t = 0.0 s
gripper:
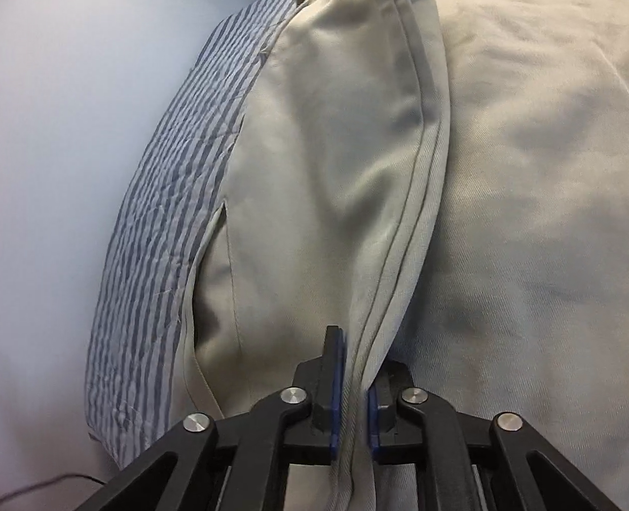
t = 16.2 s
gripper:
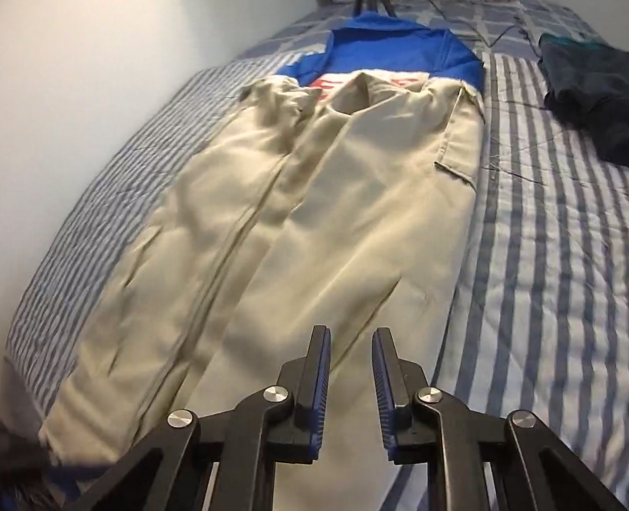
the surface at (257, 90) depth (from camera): 36.6 cm.
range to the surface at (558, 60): 25.8 cm.
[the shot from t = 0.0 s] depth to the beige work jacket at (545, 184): 8.6 cm.
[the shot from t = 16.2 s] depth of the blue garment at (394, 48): 41.9 cm.
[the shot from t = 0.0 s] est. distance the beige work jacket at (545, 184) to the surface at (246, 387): 16.8 cm.
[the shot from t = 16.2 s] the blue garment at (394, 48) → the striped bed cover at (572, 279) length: 44.0 cm.
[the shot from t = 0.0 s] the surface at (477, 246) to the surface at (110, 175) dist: 47.8 cm.
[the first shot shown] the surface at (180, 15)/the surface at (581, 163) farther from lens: The surface at (180, 15).
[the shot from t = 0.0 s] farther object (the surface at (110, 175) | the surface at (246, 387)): The surface at (110, 175).
